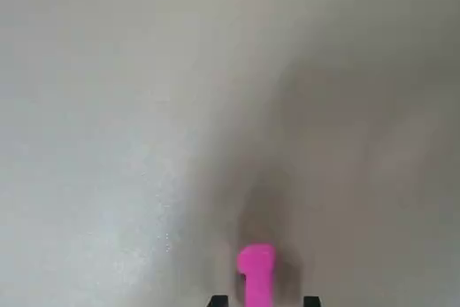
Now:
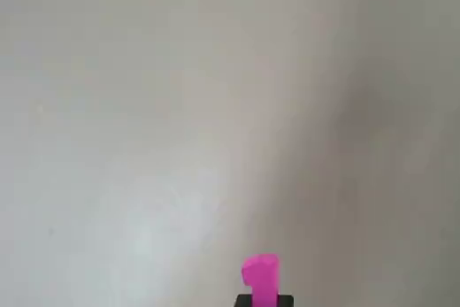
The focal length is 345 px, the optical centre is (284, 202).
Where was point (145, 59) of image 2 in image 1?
[159, 85]
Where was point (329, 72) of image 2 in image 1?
[451, 137]
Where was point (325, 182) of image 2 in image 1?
[418, 298]
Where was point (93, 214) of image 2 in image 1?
[69, 303]
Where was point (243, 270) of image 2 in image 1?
moved
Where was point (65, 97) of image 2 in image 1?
[32, 131]
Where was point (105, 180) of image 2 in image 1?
[89, 258]
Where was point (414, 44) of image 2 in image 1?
out of view
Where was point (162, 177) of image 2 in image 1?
[173, 264]
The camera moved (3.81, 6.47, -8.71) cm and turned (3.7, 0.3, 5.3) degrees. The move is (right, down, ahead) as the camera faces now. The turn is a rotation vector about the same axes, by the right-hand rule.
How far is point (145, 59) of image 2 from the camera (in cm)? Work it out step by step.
Match in image 1: (159, 85)
Lens distortion: small
With the camera's turn undone = (159, 85) rotated by (-3.7, -0.3, -5.3) degrees = (150, 121)
Disparity in y = 121 - 59 = 62 px
Pixels from centre = 121 - 202 = -81 px
Depth = (focal length * move down - pixels from centre * move ahead) / disparity = (345 * 6.47 - (-81) * (-8.71)) / 62 = (2232.15 - 705.51) / 62 = 1526.64 / 62 = 24.6 cm
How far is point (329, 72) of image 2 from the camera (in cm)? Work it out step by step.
Match in image 1: (451, 137)
Lens distortion: small
With the camera's turn undone = (451, 137) rotated by (-3.7, -0.3, -5.3) degrees = (441, 145)
Disparity in x = 441 - 329 = 112 px
Pixels from centre = 441 - 284 = 157 px
Depth = (focal length * move right - pixels from centre * move ahead) / disparity = (345 * 3.81 - 157 * (-8.71)) / 112 = (1314.45 - (-1367.47)) / 112 = 2681.92 / 112 = 23.9 cm
